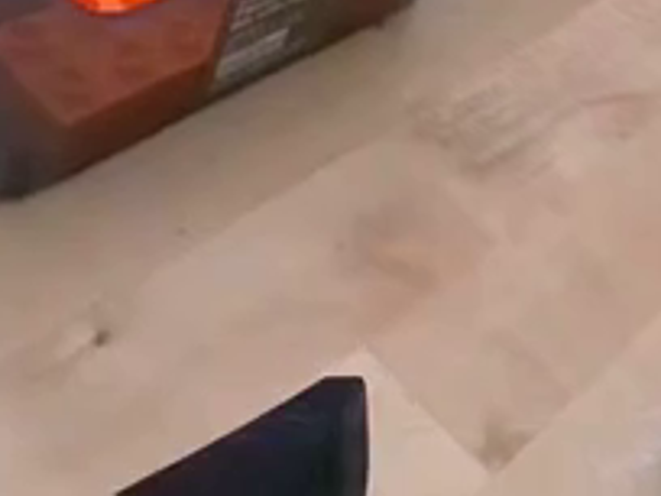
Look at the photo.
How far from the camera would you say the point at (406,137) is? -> Approx. 31.6 centimetres.
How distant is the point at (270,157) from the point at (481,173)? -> Approx. 6.3 centimetres.
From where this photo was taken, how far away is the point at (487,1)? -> Approx. 36.0 centimetres.
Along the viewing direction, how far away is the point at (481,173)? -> Approx. 31.5 centimetres.
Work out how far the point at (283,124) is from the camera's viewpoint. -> Approx. 30.7 centimetres.
